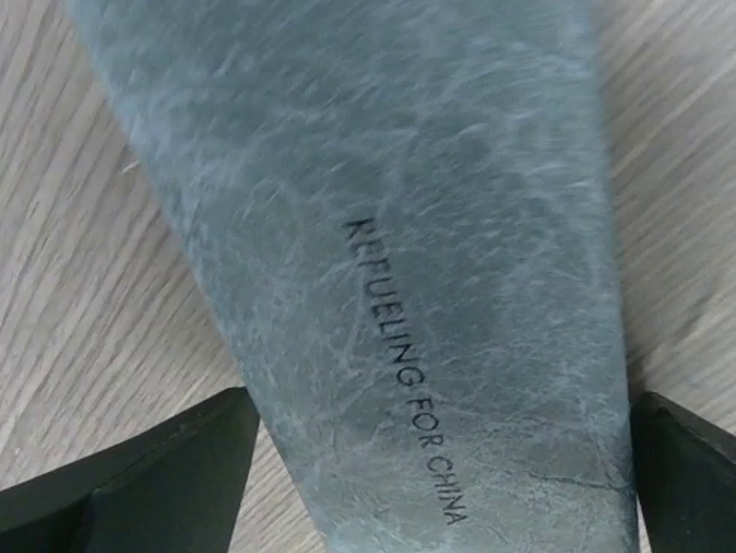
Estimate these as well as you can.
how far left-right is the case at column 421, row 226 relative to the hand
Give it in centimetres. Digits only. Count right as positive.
-0.1

